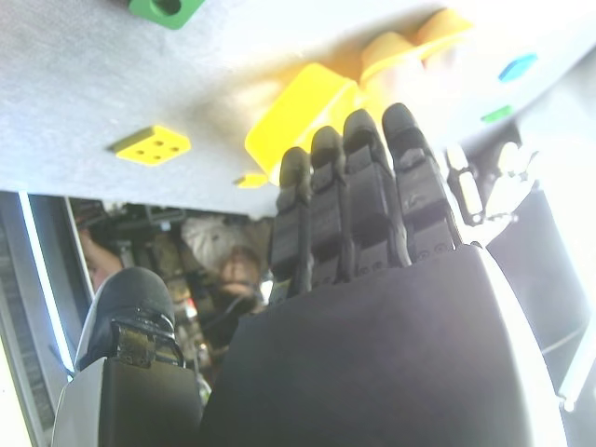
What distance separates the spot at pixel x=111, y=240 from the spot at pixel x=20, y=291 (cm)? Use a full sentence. The distance separating the spot at pixel x=111, y=240 and the spot at pixel x=20, y=291 is roughly 52.6 cm.
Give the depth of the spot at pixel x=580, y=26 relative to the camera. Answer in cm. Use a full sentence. Measured from the camera, the spot at pixel x=580, y=26 is 31.4 cm away.
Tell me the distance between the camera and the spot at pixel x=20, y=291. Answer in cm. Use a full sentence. The spot at pixel x=20, y=291 appears at a camera distance of 35.1 cm.
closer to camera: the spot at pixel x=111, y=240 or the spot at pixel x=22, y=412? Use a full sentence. The spot at pixel x=111, y=240 and the spot at pixel x=22, y=412 differ in depth, and the closer of them is the spot at pixel x=22, y=412.
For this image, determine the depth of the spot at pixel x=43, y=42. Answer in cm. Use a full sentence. Seen from the camera, the spot at pixel x=43, y=42 lies at a depth of 13.5 cm.
